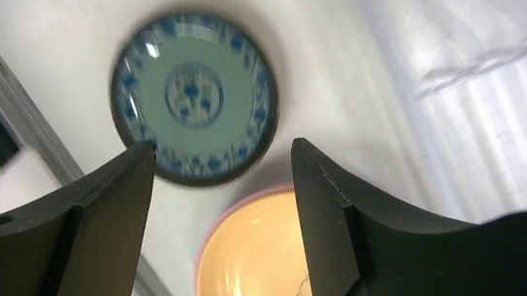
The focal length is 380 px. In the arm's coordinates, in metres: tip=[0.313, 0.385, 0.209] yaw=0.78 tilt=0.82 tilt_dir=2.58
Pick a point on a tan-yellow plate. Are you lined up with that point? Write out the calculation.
Tan-yellow plate: at (251, 276)
Going straight down, the gripper lands at: (279, 106)
Error right in the image ~ -0.022 m
Error up in the image ~ -0.139 m
Image right, in the arm's axes = (cos(yaw), sin(yaw)) = (cos(0.78), sin(0.78)) = (0.711, 0.703)
Image up, in the arm's axes = (-sin(yaw), cos(yaw)) = (-0.703, 0.711)
Move = error right * image right + error up * image up = -0.022 * (0.711, 0.703) + (-0.139) * (-0.703, 0.711) = (0.082, -0.114) m
Goal = tip + move = (0.313, 0.385) + (0.082, -0.114) = (0.395, 0.271) m
Distance to move = sqrt(0.082**2 + (-0.114)**2) = 0.140 m
Lined up (within 0.02 m)? 0.140 >= 0.02, so no
